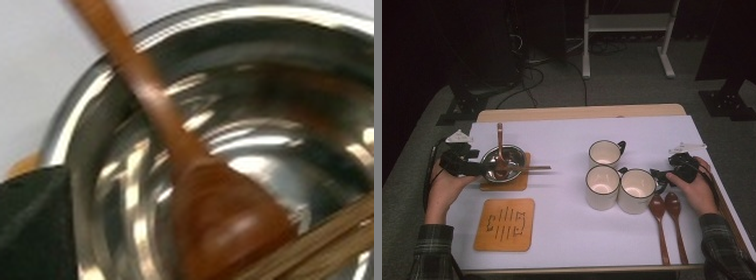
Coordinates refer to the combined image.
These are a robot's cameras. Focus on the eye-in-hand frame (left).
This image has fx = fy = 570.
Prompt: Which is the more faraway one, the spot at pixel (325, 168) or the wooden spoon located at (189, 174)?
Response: Probably the spot at pixel (325, 168).

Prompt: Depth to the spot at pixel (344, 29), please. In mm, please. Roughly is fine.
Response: The camera is 190 mm from the spot at pixel (344, 29).

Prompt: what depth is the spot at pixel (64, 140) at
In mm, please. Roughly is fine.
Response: The camera is 167 mm from the spot at pixel (64, 140).

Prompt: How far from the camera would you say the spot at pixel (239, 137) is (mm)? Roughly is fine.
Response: That's 211 mm.

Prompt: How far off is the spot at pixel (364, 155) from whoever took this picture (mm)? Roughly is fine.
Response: Somewhere near 197 mm.

